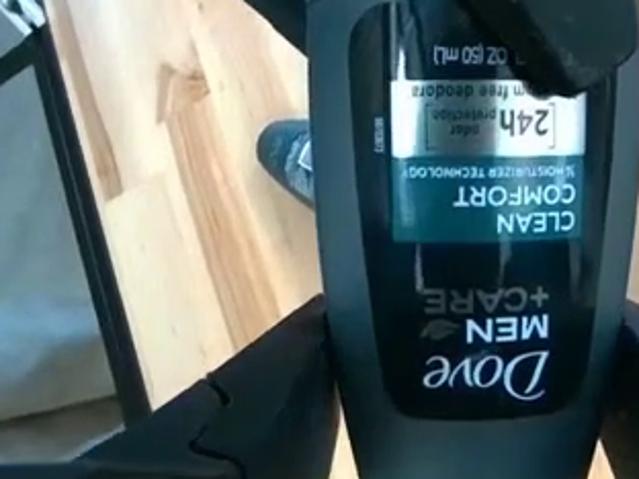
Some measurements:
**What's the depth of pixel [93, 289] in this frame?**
Pixel [93, 289] has a depth from the camera of 0.41 m.

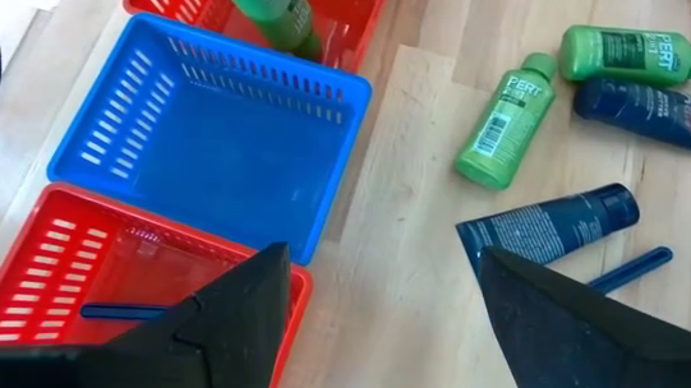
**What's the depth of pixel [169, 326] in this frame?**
Pixel [169, 326] has a depth from the camera of 0.06 m.

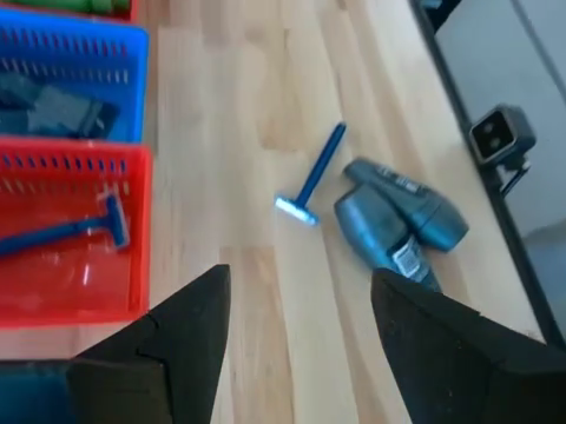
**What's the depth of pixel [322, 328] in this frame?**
Pixel [322, 328] has a depth from the camera of 0.29 m.

